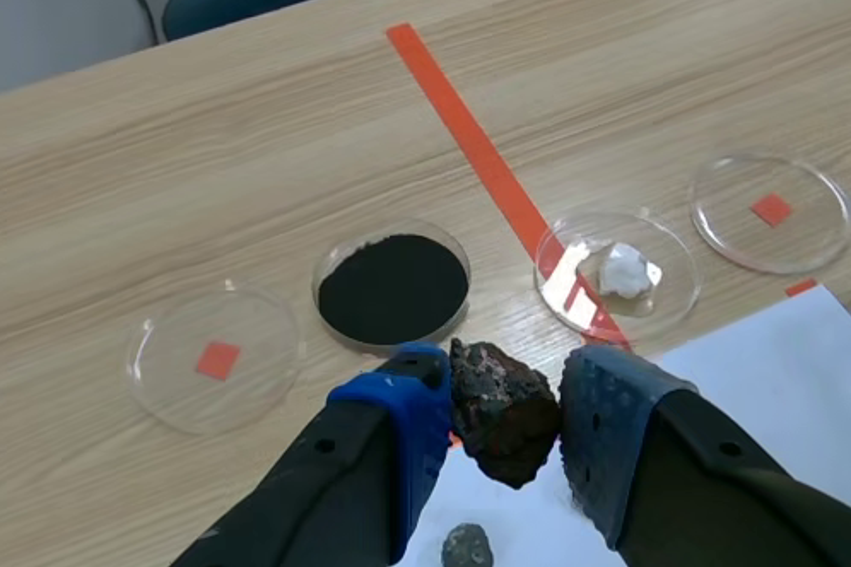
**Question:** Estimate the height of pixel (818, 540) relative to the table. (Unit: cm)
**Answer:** 22.5 cm

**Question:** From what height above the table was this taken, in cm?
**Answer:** 30.4 cm

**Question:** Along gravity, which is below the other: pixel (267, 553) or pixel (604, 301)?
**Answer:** Pixel (604, 301)

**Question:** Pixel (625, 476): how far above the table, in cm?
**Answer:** 18.7 cm

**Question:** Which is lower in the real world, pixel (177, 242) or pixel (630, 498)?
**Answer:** Pixel (177, 242)

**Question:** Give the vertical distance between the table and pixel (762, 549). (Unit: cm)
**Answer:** 21.6 cm

